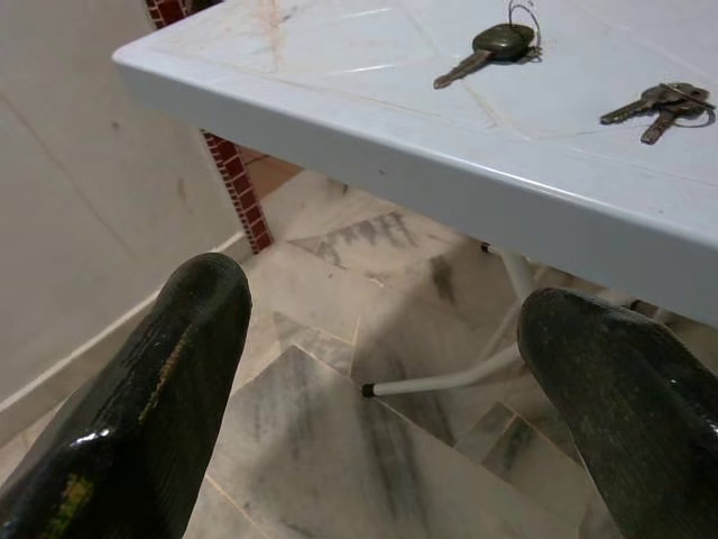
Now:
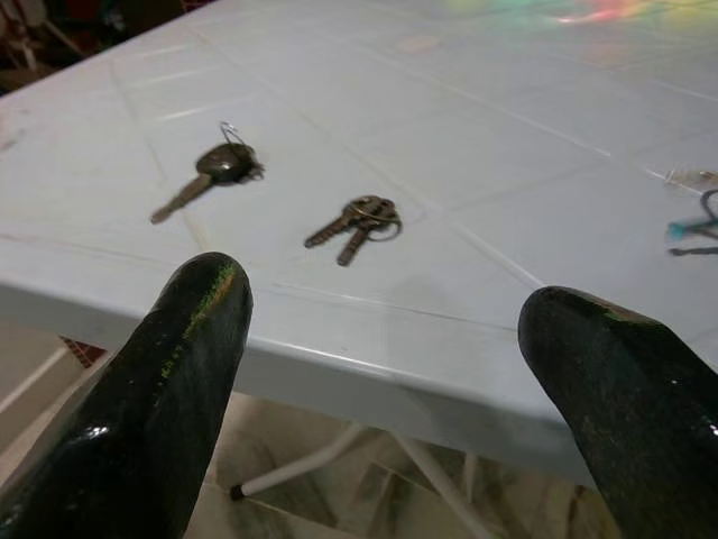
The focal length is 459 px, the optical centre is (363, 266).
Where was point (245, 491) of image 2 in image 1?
[375, 390]
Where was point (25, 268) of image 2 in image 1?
[325, 110]
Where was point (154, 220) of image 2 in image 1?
[436, 86]
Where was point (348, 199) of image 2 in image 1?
[643, 87]
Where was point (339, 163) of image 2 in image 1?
[627, 54]
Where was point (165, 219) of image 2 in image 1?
[446, 86]
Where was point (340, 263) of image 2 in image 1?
[644, 141]
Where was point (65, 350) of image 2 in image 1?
[241, 234]
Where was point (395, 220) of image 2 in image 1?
[707, 110]
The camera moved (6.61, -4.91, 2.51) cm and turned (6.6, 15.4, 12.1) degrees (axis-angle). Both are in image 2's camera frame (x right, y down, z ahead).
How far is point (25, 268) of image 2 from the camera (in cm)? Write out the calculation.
Same point in image 1: (325, 110)
Lens distortion: small
With the camera's turn undone = (325, 110) rotated by (-6.6, -15.4, -12.1) degrees = (170, 183)
Parallax in x = 170 - 25 = 145 px
Pixels from centre = 170 - 363 = -193 px
Depth = (focal length * move right - pixels from centre * move ahead) / parallax = (459 * 6.61 - (-193) * 2.51) / 145 = (3033.99 - (-484.43)) / 145 = 3518.42 / 145 = 24.3 cm
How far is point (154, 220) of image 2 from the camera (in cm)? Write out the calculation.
Same point in image 1: (436, 86)
Lens distortion: small
With the camera's turn undone = (436, 86) rotated by (-6.6, -15.4, -12.1) degrees = (280, 146)
Parallax in x = 280 - 154 = 126 px
Pixels from centre = 280 - 363 = -83 px
Depth = (focal length * move right - pixels from centre * move ahead) / parallax = (459 * 6.61 - (-83) * 2.51) / 126 = (3033.99 - (-208.33)) / 126 = 3242.32 / 126 = 25.7 cm
